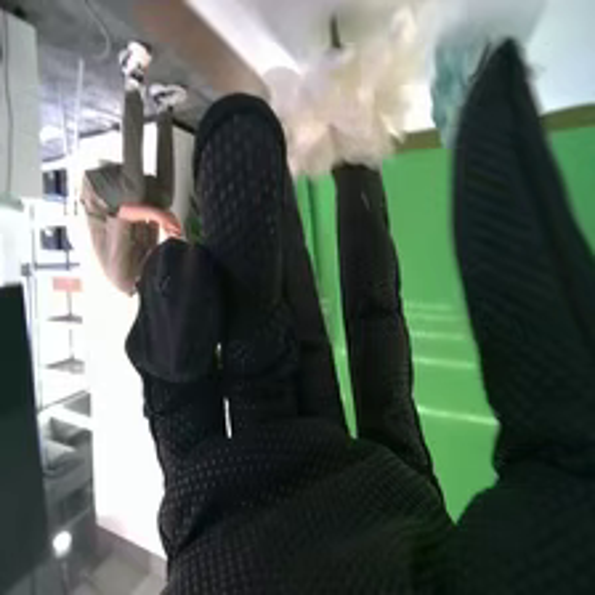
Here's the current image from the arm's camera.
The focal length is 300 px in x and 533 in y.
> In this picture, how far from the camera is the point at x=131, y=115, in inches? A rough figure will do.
73 inches
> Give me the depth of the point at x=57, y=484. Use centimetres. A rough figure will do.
313 centimetres
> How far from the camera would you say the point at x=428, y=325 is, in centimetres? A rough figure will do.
106 centimetres
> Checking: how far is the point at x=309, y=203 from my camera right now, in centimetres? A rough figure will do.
129 centimetres
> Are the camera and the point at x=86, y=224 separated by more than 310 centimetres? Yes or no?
no
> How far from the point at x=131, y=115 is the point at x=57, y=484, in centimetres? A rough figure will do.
264 centimetres
